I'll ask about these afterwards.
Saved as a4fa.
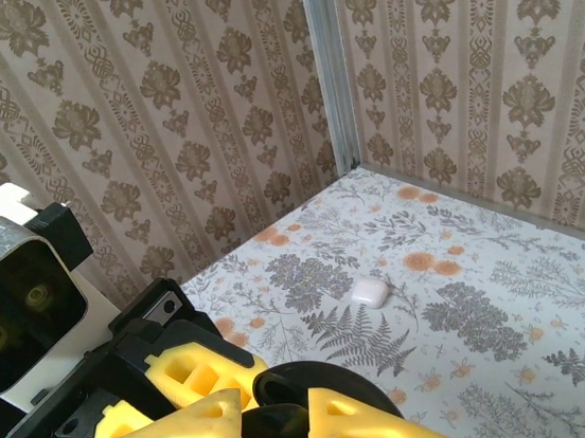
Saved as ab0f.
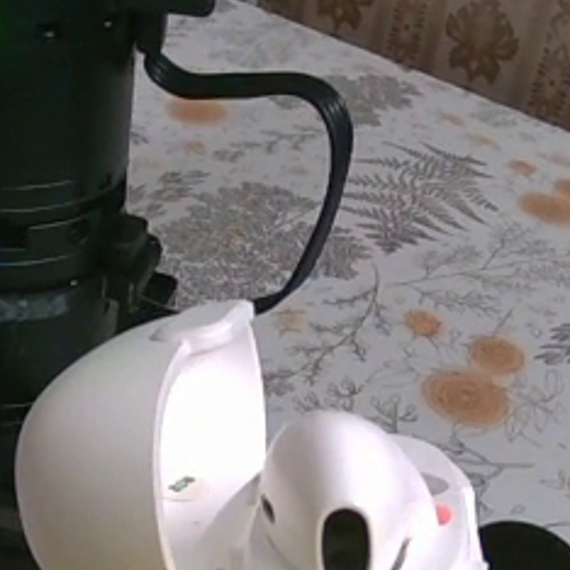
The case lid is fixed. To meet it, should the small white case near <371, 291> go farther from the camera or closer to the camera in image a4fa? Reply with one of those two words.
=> Closer.
